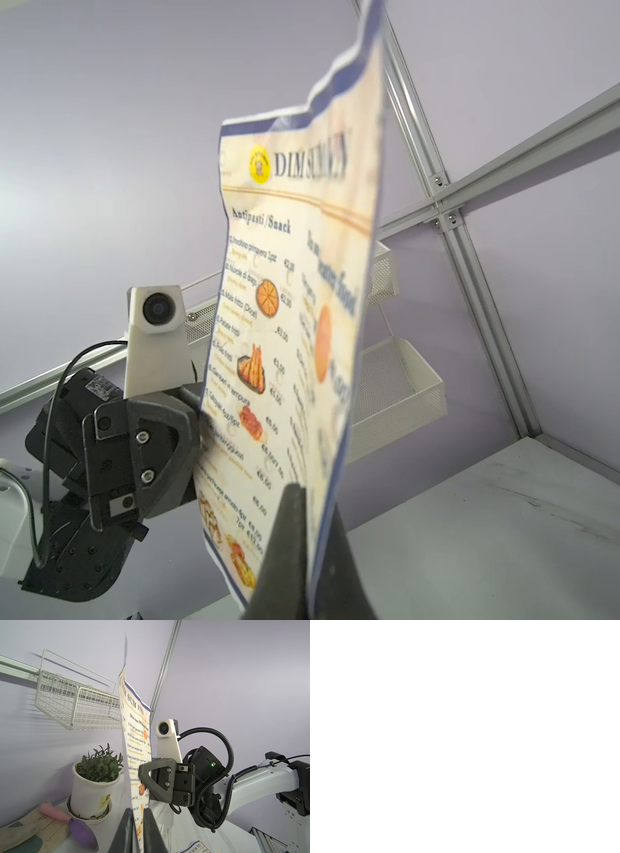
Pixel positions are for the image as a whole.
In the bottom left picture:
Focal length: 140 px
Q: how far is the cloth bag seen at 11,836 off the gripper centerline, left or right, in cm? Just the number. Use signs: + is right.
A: -31.2
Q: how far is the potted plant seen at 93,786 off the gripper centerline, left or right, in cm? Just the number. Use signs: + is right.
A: -14.3
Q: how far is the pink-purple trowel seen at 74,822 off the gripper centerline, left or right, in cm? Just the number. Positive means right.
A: -19.0
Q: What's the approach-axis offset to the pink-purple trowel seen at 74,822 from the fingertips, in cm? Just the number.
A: 18.9
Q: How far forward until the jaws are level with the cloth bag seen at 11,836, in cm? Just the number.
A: 13.3
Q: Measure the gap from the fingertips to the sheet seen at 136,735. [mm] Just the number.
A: 102
